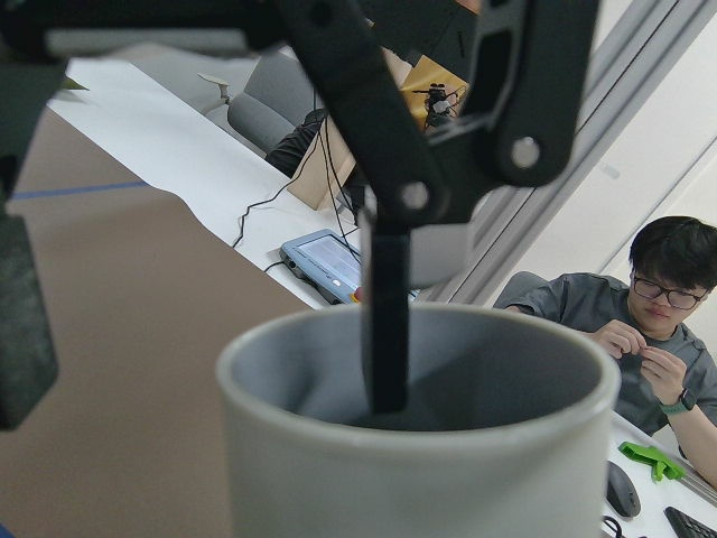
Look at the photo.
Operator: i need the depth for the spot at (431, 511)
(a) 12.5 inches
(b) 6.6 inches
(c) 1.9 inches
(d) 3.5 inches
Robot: d
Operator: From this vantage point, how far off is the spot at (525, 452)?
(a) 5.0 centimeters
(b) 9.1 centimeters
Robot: b
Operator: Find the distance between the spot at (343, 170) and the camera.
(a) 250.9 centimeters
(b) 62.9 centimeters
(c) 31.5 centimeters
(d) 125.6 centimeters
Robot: d
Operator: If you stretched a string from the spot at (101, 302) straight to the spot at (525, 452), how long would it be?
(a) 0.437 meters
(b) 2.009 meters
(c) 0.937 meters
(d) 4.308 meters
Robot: a
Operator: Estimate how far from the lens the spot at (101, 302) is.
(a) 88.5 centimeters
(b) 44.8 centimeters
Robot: b
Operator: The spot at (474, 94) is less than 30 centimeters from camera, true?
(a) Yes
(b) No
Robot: a
